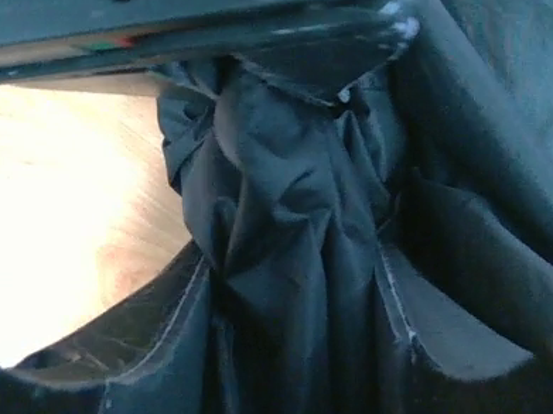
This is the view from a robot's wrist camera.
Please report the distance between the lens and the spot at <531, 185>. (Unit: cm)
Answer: 12.7 cm
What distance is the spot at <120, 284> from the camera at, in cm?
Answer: 15.6 cm
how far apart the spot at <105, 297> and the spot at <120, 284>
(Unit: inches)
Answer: 0.2 in
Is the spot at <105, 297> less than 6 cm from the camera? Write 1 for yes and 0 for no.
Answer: 0
